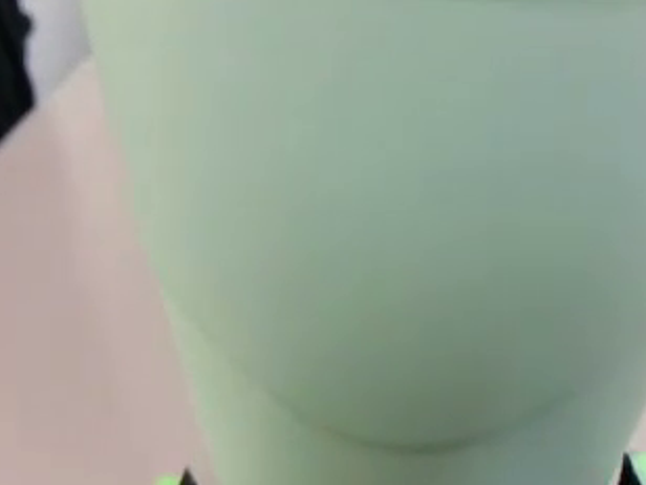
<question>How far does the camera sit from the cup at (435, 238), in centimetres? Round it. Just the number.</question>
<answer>6</answer>
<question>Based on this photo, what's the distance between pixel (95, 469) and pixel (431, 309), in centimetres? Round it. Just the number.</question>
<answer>17</answer>
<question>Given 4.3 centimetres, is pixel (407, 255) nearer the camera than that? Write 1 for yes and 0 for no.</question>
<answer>0</answer>
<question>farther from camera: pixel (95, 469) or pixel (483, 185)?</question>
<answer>pixel (95, 469)</answer>
